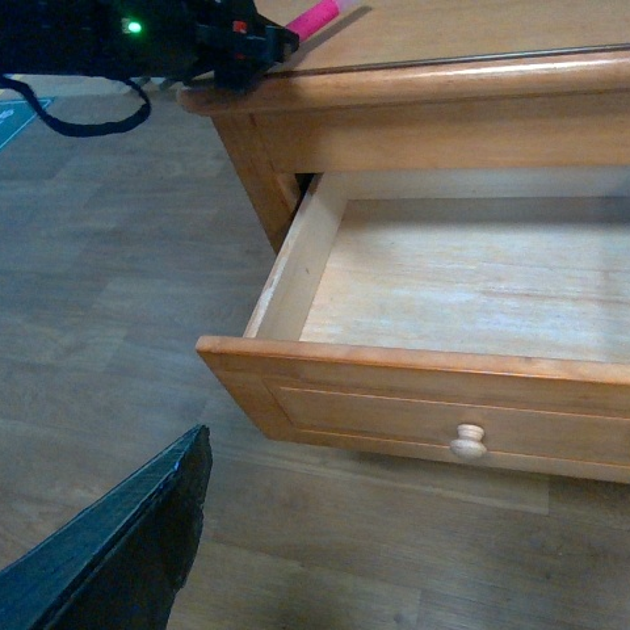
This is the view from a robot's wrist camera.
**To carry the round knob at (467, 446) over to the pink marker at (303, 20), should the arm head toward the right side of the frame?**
no

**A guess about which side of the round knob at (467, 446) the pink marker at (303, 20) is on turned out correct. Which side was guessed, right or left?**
left

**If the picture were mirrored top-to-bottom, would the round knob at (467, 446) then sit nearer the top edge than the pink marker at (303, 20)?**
yes

